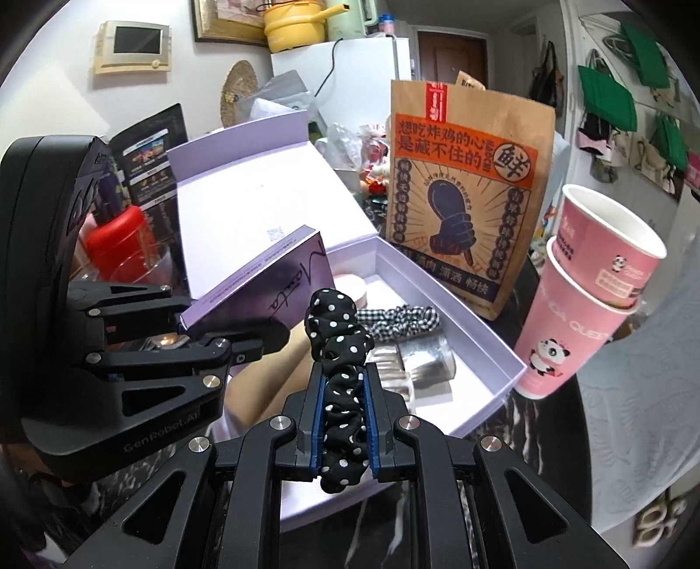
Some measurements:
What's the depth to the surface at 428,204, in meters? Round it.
0.25 m
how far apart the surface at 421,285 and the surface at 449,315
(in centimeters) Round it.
5 cm
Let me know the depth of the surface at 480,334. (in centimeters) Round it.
21 cm
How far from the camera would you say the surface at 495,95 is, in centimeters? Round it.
14 cm
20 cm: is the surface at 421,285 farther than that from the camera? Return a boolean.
true
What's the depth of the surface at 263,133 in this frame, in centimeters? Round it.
34 cm
